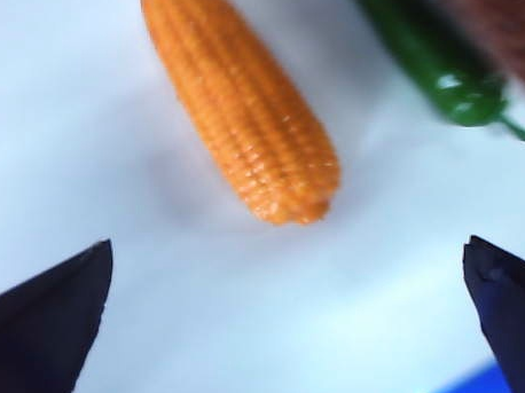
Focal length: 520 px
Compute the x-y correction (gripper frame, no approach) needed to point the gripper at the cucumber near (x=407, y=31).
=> 53 mm right and 40 mm up
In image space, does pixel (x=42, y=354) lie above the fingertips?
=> no
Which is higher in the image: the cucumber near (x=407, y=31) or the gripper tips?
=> the cucumber near (x=407, y=31)
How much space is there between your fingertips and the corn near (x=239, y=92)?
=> about 92 mm
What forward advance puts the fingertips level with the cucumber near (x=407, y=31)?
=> about 125 mm
